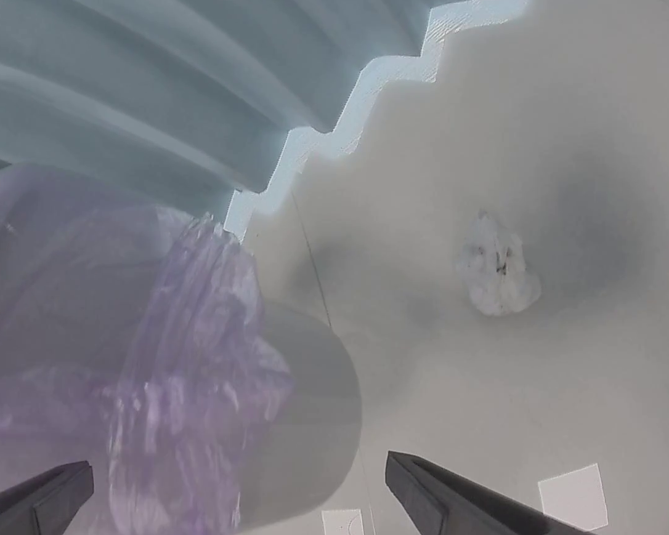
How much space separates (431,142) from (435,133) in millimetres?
19

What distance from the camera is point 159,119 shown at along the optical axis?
1.672 feet

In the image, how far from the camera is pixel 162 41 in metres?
0.442

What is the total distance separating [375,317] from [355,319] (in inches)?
1.42

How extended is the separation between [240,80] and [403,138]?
0.309 metres

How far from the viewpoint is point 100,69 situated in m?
0.398

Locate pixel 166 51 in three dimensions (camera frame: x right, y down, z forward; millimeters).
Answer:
(-272, -402, 466)

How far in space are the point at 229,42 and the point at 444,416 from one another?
62.8 centimetres

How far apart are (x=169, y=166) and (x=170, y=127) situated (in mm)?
145

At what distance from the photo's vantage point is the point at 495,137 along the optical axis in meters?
0.462

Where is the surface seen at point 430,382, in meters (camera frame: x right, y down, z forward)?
(0.136, 0.151, 0.424)

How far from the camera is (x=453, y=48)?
549 mm

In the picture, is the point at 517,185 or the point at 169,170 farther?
the point at 169,170

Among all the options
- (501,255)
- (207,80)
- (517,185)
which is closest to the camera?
(501,255)

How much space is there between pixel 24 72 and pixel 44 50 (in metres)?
0.048

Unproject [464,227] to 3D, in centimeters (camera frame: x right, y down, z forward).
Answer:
(18.6, -5.8, 45.9)

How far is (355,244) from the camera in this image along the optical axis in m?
0.568

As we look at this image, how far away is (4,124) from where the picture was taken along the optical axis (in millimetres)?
355

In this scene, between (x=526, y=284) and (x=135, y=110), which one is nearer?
(x=526, y=284)

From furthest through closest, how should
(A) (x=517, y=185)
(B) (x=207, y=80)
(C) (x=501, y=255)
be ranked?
(B) (x=207, y=80), (A) (x=517, y=185), (C) (x=501, y=255)

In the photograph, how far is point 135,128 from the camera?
0.491 meters

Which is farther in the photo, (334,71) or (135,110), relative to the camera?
(334,71)

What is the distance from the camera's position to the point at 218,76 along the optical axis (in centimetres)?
53.2
